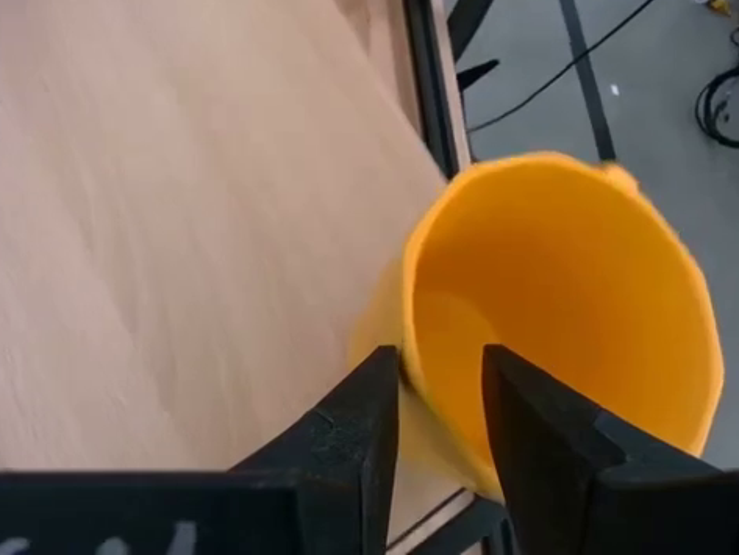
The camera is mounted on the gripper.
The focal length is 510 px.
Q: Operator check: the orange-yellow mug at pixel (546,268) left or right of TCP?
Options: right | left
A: right
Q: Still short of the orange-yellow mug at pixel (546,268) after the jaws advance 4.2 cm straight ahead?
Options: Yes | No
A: Yes
